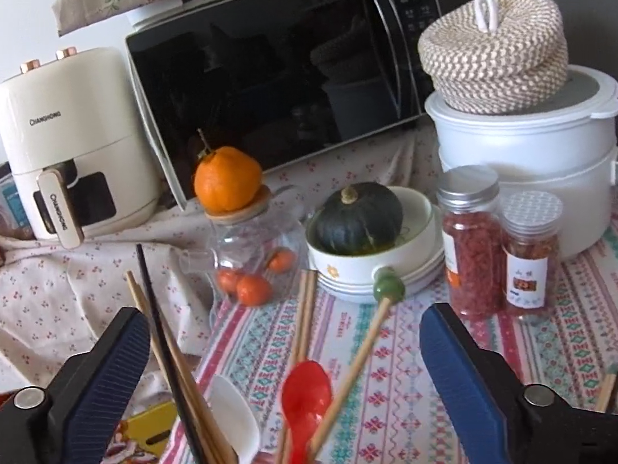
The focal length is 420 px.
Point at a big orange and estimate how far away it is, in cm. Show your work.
Position in the image: (227, 179)
Edges: (193, 180), (261, 180)
Size in the image = 261 - 193 = 68 px
Actual size ≈ 7.9 cm
Depth = focal length * actual size / size in the image = 420 * 7.9 / 68 = 48.8 cm
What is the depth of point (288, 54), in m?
0.555
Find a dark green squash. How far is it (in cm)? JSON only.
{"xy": [357, 219], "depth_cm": 44.9}
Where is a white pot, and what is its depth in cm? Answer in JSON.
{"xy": [525, 162], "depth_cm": 36.0}
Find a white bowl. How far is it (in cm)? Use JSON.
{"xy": [378, 259], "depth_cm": 41.7}
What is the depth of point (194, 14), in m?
0.501
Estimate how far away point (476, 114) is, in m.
0.397
